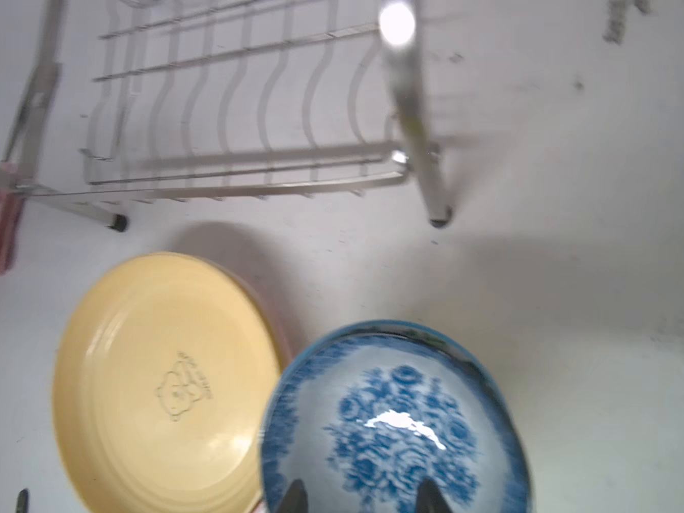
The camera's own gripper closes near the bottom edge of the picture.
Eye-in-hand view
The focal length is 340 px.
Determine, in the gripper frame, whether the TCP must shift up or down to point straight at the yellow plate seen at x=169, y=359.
down
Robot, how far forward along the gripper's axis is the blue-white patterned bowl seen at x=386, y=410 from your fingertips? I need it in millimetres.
approx. 78 millimetres
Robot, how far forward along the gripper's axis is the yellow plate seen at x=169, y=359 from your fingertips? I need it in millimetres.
approx. 163 millimetres
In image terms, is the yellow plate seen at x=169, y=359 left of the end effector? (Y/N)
Y
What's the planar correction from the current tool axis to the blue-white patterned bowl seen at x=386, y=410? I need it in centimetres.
1.5 centimetres to the right, then 4.5 centimetres down
